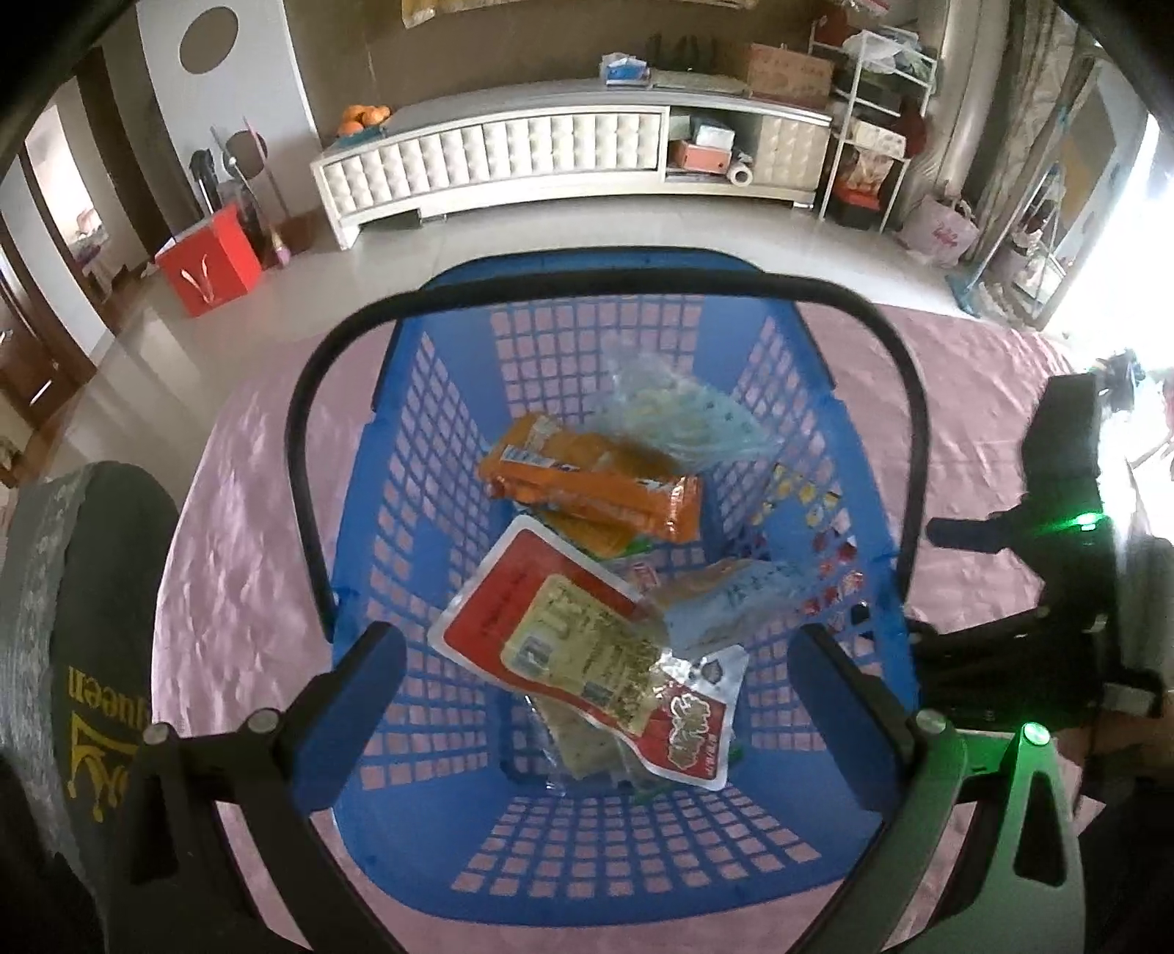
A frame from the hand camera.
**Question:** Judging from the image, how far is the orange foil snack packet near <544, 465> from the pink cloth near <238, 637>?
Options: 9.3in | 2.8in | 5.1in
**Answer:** 9.3in

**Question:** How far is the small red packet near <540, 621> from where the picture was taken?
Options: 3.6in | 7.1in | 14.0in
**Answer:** 7.1in

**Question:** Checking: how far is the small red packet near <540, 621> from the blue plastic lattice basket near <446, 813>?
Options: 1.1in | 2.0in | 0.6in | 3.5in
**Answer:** 3.5in

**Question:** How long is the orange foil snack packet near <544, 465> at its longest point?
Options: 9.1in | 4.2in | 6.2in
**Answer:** 4.2in

